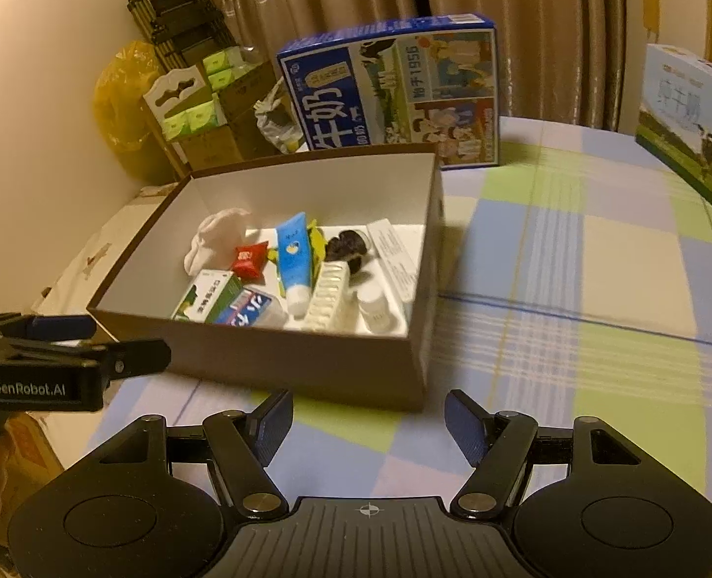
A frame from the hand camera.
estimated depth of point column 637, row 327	11.5 inches
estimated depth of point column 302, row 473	11.1 inches
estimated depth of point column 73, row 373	4.6 inches
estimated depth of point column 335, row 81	16.8 inches
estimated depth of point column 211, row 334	10.6 inches
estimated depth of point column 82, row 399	4.6 inches
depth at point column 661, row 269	12.8 inches
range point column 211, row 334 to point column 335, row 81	14.0 inches
